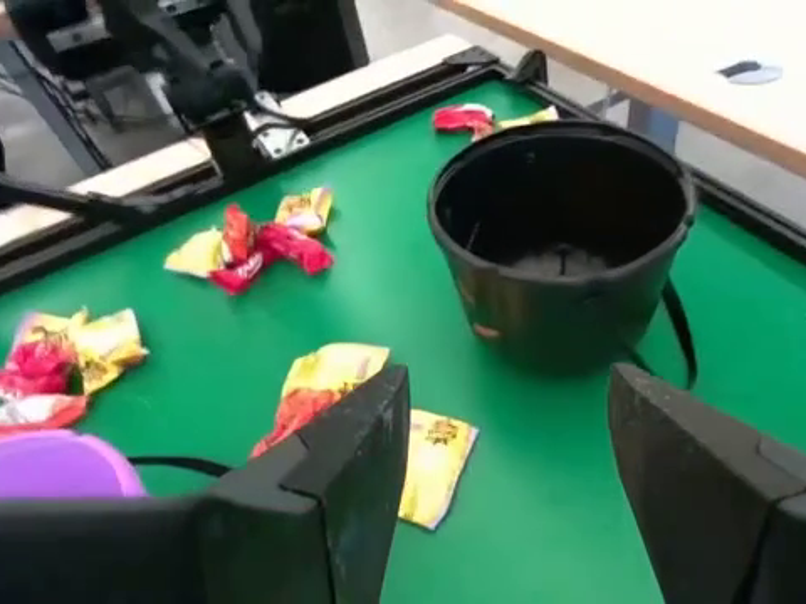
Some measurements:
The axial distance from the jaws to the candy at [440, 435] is 9.5 inches.
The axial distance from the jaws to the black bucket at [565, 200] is 14.4 inches.
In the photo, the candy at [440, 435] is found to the left of the gripper.
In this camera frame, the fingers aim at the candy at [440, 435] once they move down.
